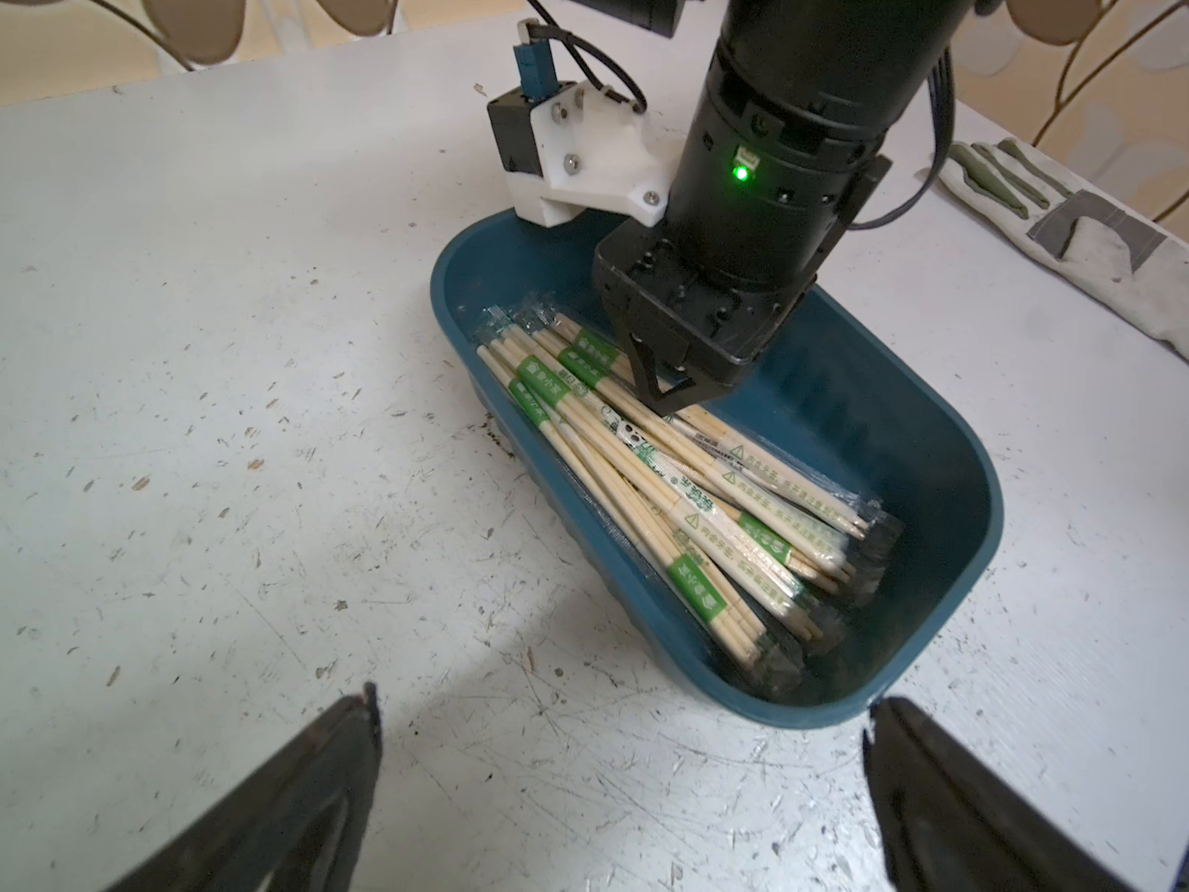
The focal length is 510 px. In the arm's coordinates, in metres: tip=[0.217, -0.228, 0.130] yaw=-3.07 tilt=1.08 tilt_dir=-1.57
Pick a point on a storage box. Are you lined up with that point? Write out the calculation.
Storage box: pixel (923, 455)
Spot straight below the gripper: (583, 767)
Error right in the image ≈ 0.152 m
Error up in the image ≈ 0.115 m
Image right, in the arm's axes = (cos(yaw), sin(yaw)) = (cos(-3.07), sin(-3.07)) = (-0.997, -0.072)
Image up, in the arm's axes = (-sin(yaw), cos(yaw)) = (0.072, -0.997)
Move = error right × image right + error up × image up = 0.152 × (-0.997, -0.072) + 0.115 × (0.072, -0.997) = (-0.143, -0.126) m
Goal = tip + move = (0.217, -0.228) + (-0.143, -0.126) = (0.074, -0.354) m
Distance to move = √((-0.143)² + (-0.126)²) = 0.191 m
Lined up (within 0.02 m)? 0.191 ≥ 0.02, so no
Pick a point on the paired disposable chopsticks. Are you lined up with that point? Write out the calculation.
Paired disposable chopsticks: pixel (655, 486)
Spot straight below the gripper: (583, 767)
Error right in the image ≈ 0.030 m
Error up in the image ≈ 0.110 m
Image right, in the arm's axes = (cos(yaw), sin(yaw)) = (cos(-3.07), sin(-3.07)) = (-0.997, -0.072)
Image up, in the arm's axes = (-sin(yaw), cos(yaw)) = (0.072, -0.997)
Move = error right × image right + error up × image up = 0.030 × (-0.997, -0.072) + 0.110 × (0.072, -0.997) = (-0.022, -0.112) m
Goal = tip + move = (0.217, -0.228) + (-0.022, -0.112) = (0.195, -0.340) m
Distance to move = √((-0.022)² + (-0.112)²) = 0.114 m
Lined up (within 0.02 m)? 0.114 ≥ 0.02, so no
